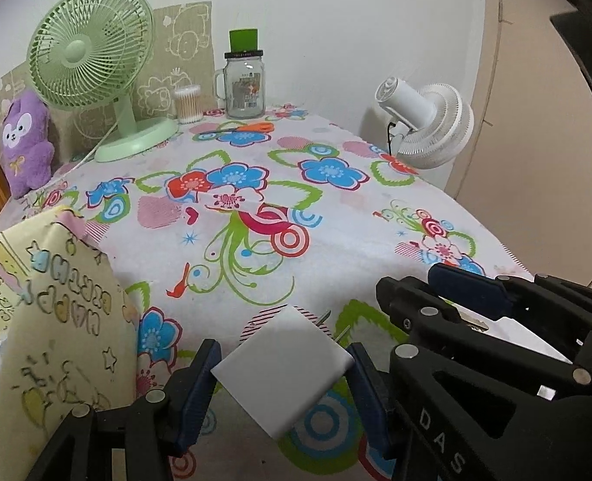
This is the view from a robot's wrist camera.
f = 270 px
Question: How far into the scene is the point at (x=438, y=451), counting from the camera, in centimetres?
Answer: approx. 3.6 cm

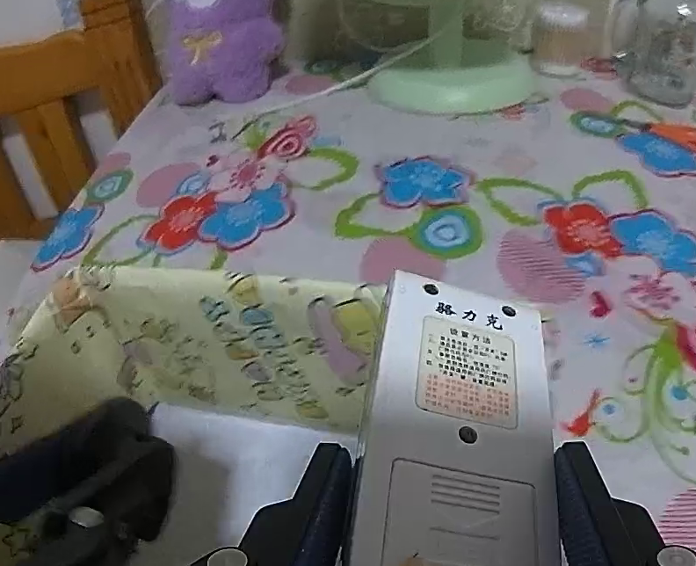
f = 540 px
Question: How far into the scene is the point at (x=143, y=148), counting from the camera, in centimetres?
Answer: approx. 50.4 cm

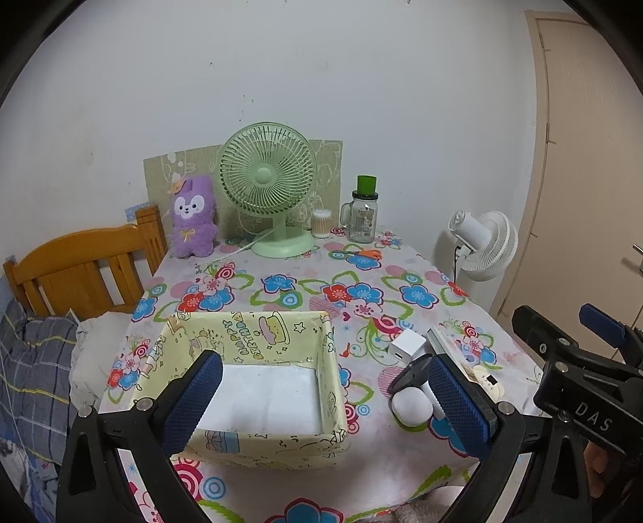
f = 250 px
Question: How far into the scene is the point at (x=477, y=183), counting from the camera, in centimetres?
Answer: approx. 84.5 cm

